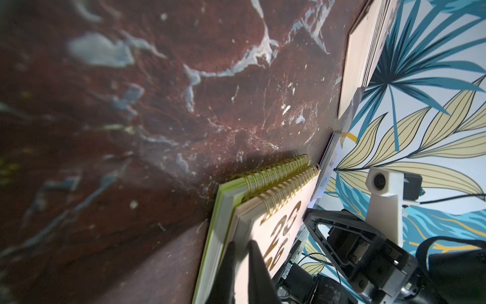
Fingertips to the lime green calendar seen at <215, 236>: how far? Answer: About 0.018 m.
